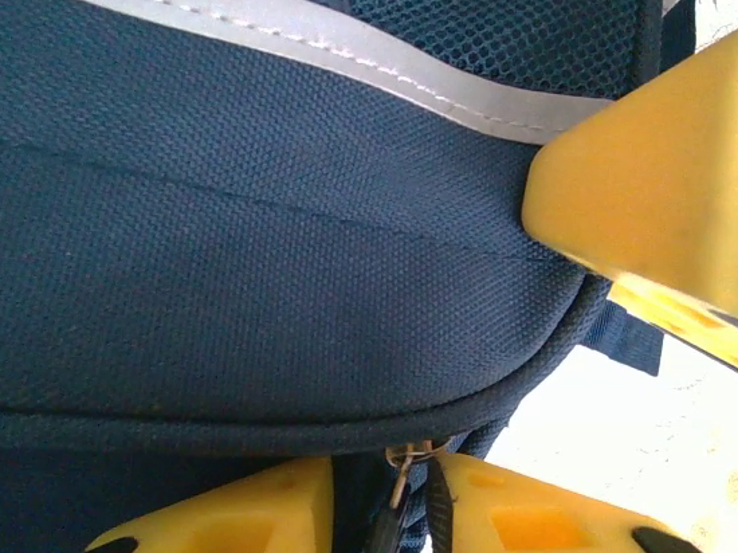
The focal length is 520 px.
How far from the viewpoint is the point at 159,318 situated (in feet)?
0.233

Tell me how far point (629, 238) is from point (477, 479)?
1.62 inches

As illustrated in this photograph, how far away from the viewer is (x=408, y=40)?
0.083 m

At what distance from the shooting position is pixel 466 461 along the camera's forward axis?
84 millimetres

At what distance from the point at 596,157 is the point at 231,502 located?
0.070 metres

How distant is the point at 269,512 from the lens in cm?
6.9

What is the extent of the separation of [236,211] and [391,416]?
38 mm

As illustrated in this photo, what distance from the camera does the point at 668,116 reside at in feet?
0.205

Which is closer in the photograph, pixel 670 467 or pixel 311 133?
pixel 311 133

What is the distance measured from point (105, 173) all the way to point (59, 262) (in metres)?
0.013

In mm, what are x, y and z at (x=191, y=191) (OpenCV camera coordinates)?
(-24, -12, 72)

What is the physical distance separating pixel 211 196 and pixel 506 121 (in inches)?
1.96

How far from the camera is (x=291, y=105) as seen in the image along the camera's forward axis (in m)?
0.075

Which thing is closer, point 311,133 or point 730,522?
point 311,133

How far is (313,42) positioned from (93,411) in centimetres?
5.9

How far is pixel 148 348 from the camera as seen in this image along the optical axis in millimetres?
71

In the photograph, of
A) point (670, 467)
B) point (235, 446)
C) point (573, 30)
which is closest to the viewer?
point (235, 446)

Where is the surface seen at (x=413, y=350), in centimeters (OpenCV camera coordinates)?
(0.7, 1.2, 8.1)

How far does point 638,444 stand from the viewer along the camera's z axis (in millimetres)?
257

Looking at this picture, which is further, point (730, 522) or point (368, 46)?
point (730, 522)

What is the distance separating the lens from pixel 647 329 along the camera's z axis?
10.26 inches

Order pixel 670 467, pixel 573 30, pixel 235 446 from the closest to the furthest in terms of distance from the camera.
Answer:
pixel 235 446 < pixel 573 30 < pixel 670 467

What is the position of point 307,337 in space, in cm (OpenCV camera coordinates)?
(-0.9, 0.9, 7.7)
